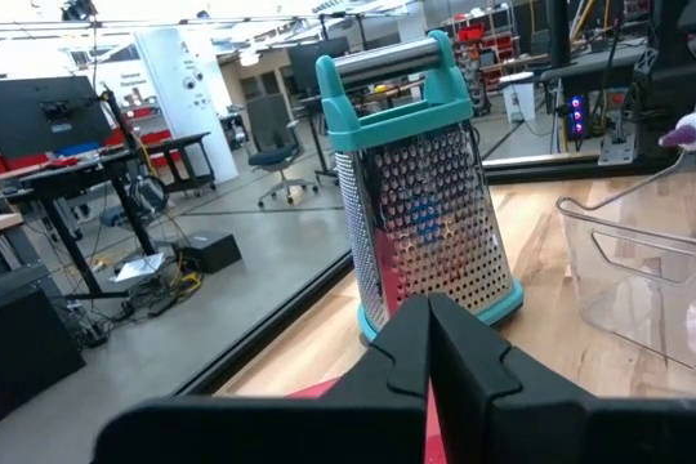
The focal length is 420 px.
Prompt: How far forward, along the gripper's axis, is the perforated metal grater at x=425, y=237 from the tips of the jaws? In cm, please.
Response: 21.7 cm

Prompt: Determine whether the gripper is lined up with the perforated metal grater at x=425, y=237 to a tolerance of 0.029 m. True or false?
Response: false

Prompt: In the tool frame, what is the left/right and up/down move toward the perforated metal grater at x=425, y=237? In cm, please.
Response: right by 1.8 cm, down by 6.0 cm

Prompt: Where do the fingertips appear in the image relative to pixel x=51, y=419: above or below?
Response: above

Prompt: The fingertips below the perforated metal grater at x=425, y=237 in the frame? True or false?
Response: true

